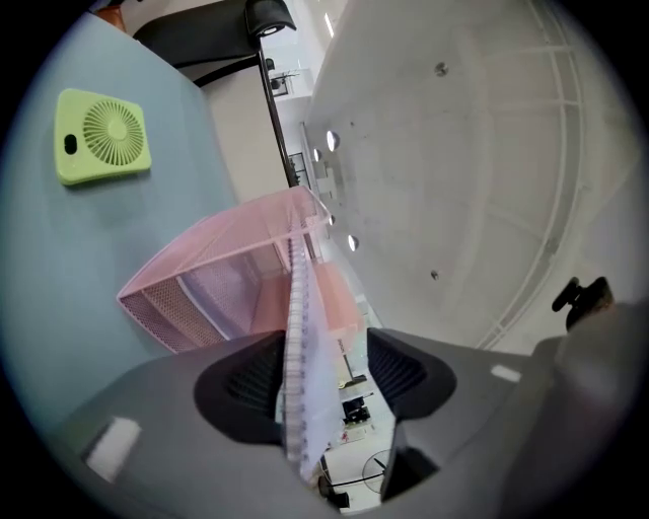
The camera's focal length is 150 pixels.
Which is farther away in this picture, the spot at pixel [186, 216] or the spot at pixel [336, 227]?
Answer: The spot at pixel [336, 227].
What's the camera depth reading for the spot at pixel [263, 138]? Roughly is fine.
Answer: Roughly 0.5 m.
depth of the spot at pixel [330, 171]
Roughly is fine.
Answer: Roughly 5.9 m.
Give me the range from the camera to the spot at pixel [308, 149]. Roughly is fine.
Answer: Roughly 6.1 m.
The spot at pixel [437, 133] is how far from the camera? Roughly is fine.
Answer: Roughly 2.0 m.
